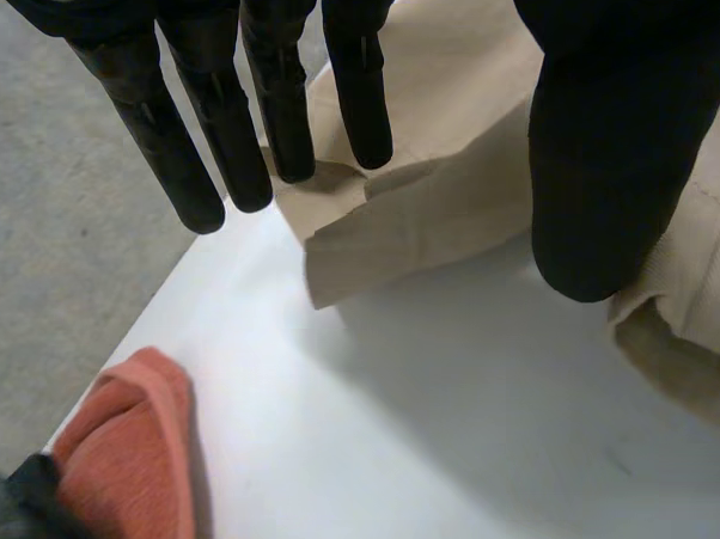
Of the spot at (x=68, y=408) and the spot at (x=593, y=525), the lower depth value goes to the spot at (x=593, y=525).
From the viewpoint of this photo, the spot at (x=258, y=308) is 31 centimeters away.
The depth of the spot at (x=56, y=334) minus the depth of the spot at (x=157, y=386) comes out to 22 centimeters.
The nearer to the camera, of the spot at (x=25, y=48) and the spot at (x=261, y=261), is the spot at (x=261, y=261).
